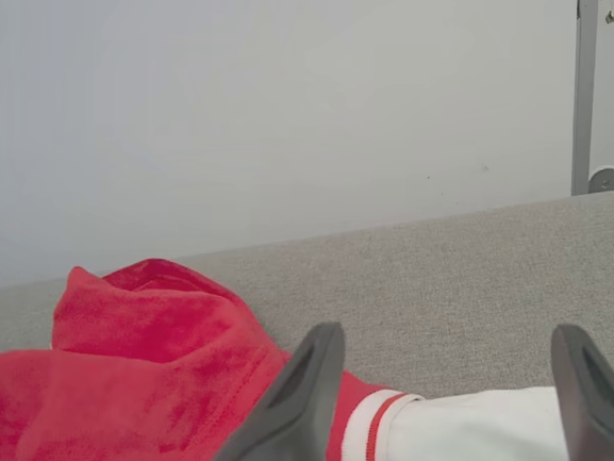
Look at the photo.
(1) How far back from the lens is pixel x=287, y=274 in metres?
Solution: ~0.395 metres
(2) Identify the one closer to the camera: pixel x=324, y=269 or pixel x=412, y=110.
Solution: Pixel x=324, y=269
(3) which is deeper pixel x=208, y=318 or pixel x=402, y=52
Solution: Pixel x=402, y=52
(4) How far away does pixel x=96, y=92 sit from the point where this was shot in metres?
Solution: ~0.560 metres
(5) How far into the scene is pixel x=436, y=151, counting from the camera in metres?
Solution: ~0.554 metres
